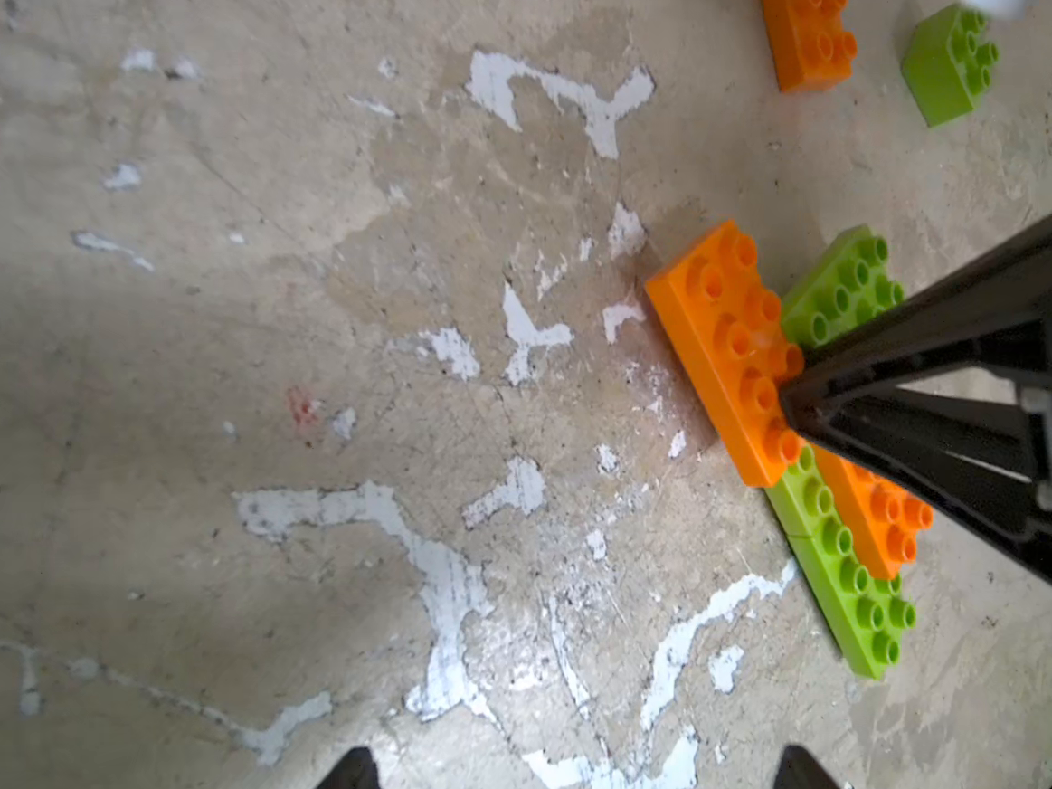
In the real world, how long is the orange brick at pixel <720, 309>? Measure in inches. Format: JSON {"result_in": 2.4}
